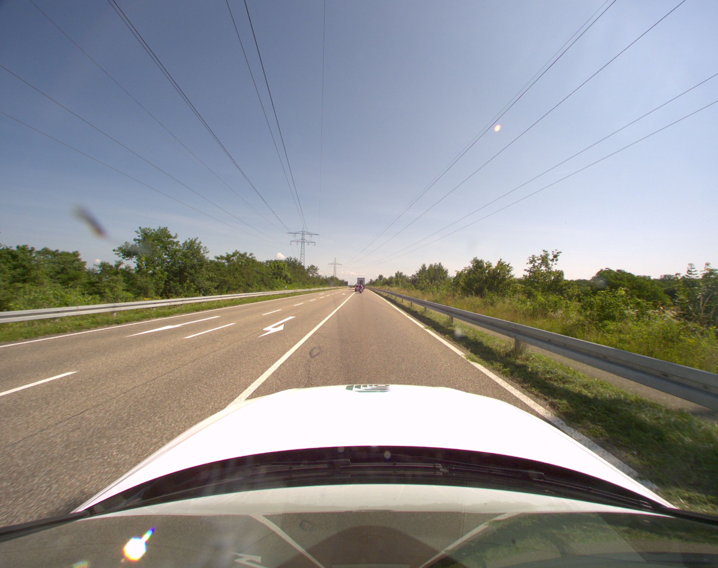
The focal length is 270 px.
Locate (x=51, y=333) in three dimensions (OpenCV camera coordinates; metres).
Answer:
(-9.42, 1.51, 8.09)

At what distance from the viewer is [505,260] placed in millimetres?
22372

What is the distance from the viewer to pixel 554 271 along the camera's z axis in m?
17.1

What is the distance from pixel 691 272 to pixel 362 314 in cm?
1174

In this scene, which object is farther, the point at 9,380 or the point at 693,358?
the point at 693,358

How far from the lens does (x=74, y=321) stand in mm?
9361

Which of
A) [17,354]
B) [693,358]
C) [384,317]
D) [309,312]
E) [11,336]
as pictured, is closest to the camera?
[693,358]

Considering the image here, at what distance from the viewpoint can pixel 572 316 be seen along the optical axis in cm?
966

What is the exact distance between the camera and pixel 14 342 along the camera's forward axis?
7176 millimetres

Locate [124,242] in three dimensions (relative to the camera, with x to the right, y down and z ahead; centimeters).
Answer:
(-2331, -379, 2610)

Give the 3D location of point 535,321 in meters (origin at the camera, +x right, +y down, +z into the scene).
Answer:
(6.49, 1.46, 10.15)

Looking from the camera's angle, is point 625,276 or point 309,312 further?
point 625,276

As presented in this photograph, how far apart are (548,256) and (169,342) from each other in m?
18.7

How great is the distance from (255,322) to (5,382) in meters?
6.63

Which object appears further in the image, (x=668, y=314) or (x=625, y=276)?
(x=625, y=276)

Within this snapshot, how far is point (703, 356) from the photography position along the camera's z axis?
517 centimetres

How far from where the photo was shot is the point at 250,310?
1598cm

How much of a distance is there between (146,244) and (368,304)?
22.0m

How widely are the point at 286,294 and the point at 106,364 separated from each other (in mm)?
28612

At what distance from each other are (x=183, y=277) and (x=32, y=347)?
23.5m

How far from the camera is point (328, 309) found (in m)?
16.8

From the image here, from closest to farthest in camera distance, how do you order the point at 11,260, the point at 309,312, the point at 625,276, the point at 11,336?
the point at 11,336 → the point at 309,312 → the point at 11,260 → the point at 625,276

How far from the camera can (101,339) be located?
7521 mm
